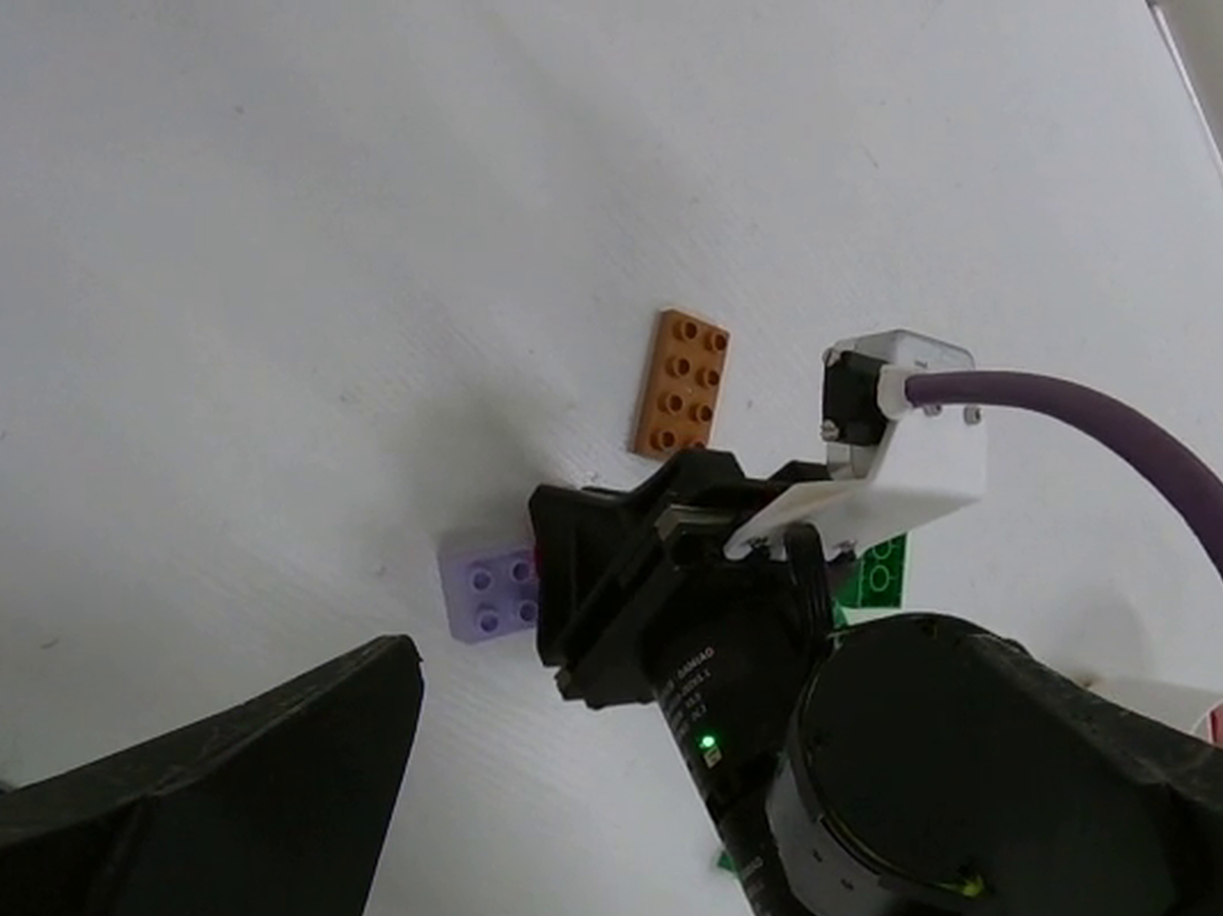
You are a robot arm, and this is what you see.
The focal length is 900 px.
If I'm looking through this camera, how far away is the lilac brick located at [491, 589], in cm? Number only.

33

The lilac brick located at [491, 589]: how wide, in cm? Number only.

3

